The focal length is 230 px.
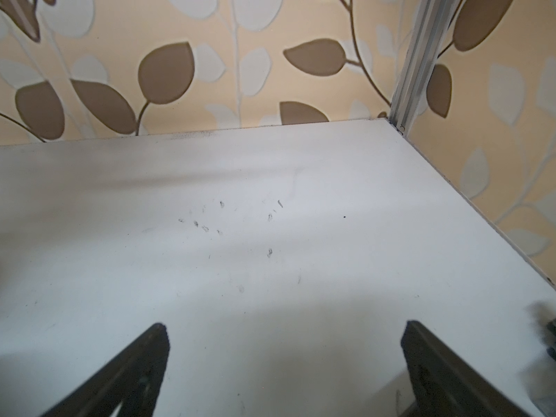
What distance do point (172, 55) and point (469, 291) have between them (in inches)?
18.68

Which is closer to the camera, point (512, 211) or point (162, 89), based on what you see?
point (512, 211)

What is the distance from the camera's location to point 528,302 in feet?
0.654

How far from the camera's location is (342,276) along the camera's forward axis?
217 mm

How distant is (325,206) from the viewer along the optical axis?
0.283 metres

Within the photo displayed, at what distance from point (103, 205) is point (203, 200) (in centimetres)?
12.5

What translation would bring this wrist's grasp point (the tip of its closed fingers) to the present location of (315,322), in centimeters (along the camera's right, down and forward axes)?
(2.8, 3.7, 9.4)

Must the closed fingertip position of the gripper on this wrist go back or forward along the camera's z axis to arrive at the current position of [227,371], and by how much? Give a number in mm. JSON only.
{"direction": "forward", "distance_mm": 73}

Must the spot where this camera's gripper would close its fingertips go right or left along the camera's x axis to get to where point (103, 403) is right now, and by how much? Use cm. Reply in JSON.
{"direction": "left", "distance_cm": 5.1}

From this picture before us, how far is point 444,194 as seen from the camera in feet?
0.996

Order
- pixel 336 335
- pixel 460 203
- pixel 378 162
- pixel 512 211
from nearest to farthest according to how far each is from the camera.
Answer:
1. pixel 336 335
2. pixel 512 211
3. pixel 460 203
4. pixel 378 162

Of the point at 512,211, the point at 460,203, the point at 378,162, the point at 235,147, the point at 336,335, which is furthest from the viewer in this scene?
the point at 235,147

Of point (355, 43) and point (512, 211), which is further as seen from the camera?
point (355, 43)

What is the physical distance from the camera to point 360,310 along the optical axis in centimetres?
19.6

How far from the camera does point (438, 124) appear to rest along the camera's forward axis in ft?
1.204

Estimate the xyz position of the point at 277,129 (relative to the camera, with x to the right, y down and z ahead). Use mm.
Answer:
(0, -137, 433)

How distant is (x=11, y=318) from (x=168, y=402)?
15.4 cm

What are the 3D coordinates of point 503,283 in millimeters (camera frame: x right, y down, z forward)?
(209, 65, 214)

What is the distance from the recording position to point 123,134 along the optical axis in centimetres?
42.5

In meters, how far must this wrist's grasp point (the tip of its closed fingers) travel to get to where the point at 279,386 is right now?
0.093

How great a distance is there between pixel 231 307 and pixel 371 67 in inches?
16.92

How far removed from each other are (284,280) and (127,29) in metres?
0.402

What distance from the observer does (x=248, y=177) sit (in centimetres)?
32.4

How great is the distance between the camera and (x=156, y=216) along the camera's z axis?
0.894 ft

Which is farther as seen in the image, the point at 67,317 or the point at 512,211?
the point at 512,211

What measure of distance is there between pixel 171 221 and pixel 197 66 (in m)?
0.255

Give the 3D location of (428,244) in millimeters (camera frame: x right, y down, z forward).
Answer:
(159, 36, 245)
